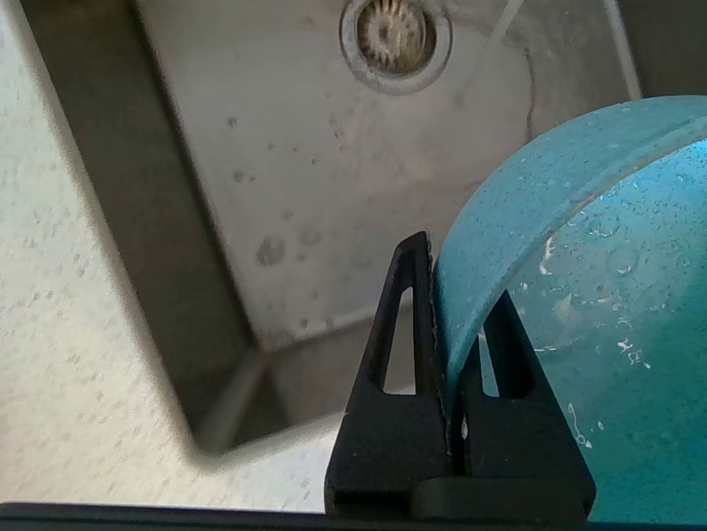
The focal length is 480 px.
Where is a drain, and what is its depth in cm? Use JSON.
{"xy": [395, 35], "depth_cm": 51.4}
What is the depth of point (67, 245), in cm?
27.3
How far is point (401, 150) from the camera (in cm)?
51.7
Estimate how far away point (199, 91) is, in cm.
48.9
